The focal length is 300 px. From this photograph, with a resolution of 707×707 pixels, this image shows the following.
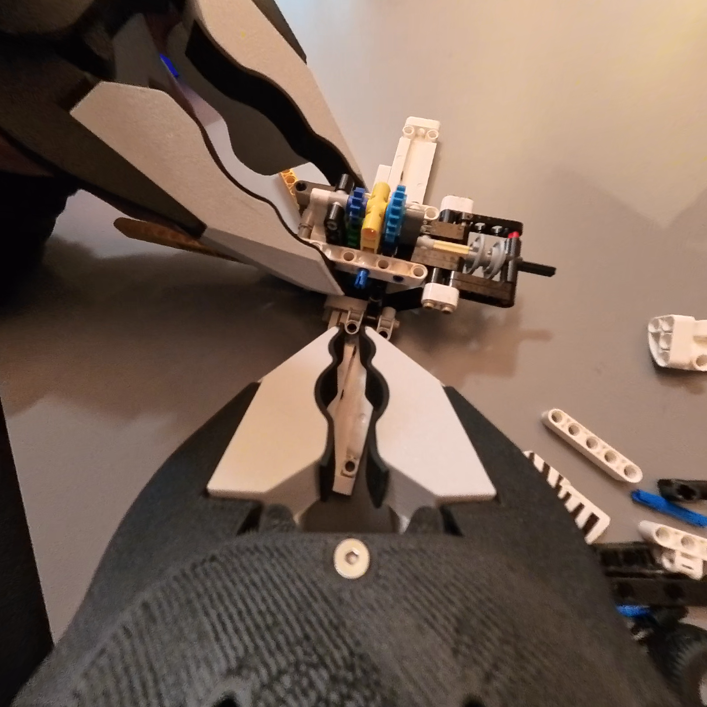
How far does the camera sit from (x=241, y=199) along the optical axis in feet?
0.351

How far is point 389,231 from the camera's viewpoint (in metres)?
0.124

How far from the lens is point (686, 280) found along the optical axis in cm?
14.9

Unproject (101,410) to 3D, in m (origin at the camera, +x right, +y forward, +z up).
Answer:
(-0.149, 0.176, -0.034)

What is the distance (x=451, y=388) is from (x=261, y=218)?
0.301 ft

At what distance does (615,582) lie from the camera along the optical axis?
0.111 metres

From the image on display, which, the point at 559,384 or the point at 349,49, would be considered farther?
the point at 349,49

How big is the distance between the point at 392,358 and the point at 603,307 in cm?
12.4

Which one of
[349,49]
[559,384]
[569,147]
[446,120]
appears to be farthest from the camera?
[349,49]

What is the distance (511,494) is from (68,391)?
0.792 ft

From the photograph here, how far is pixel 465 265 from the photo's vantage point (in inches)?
5.39

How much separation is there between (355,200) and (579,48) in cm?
24.0

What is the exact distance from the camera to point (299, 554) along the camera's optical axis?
5.0cm

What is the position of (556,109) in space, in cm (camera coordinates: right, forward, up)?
(13.5, 19.7, 16.2)

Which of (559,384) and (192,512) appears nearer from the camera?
(192,512)

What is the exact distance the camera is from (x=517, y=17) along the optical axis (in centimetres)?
23.2

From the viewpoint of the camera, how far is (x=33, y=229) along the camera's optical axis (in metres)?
0.188
